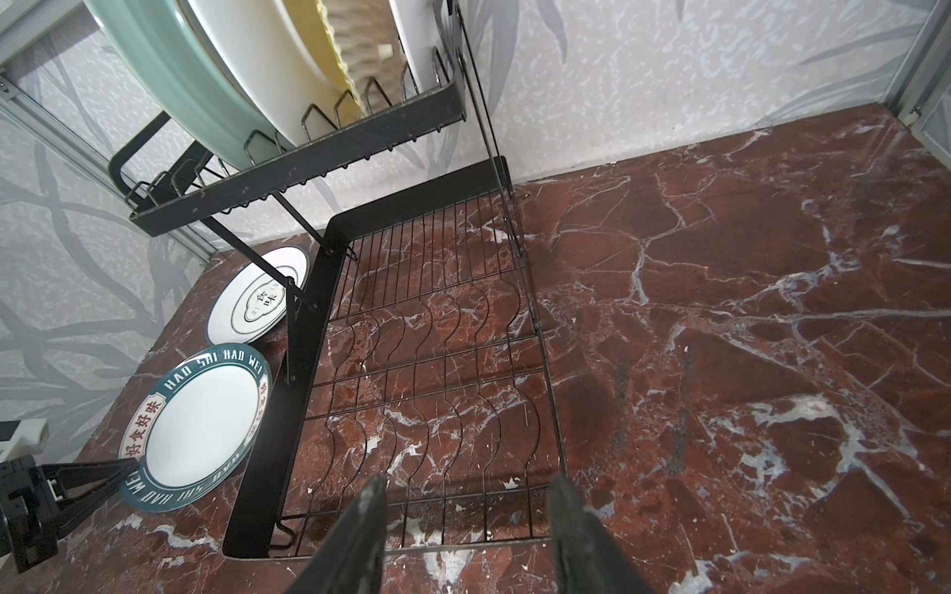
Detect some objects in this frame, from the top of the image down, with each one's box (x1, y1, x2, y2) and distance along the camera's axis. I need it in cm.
1. black metal dish rack: [109, 0, 566, 559], 49.8 cm
2. light green plate: [86, 0, 276, 169], 18.3 cm
3. white plate: [188, 0, 340, 145], 18.8 cm
4. white plate: [389, 0, 448, 92], 19.1 cm
5. white plate: [207, 246, 308, 345], 58.3 cm
6. white plate: [119, 344, 272, 513], 46.7 cm

